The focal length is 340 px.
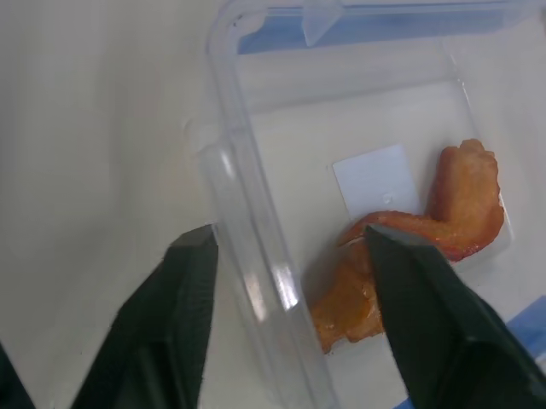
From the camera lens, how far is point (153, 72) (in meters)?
0.127

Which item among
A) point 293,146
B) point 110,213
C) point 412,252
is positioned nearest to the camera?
point 412,252

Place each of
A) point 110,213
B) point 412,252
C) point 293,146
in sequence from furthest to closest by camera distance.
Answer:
point 293,146 → point 110,213 → point 412,252

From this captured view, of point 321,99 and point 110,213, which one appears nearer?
point 110,213

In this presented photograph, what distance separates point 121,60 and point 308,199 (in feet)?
0.305

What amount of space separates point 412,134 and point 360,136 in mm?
35

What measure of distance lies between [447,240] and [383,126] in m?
0.066

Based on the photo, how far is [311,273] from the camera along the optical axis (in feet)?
0.471

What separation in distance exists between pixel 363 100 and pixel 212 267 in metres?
0.124

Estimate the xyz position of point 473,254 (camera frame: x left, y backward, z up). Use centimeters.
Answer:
(-11.7, -19.4, -2.8)

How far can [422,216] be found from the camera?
17.1 centimetres

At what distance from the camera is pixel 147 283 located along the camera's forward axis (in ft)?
0.230

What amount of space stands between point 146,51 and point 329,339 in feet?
0.423

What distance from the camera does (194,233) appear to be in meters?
0.087

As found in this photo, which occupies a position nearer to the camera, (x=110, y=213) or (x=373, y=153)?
(x=110, y=213)

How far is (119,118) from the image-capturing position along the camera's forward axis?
0.121 metres

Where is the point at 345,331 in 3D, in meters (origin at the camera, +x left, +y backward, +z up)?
(-0.027, -0.123, -0.046)

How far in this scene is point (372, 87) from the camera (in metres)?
0.175

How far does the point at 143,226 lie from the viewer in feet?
0.385

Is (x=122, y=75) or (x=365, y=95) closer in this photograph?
(x=122, y=75)

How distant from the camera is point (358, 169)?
0.538 feet

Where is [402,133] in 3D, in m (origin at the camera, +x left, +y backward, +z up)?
(-0.069, -0.179, 0.039)
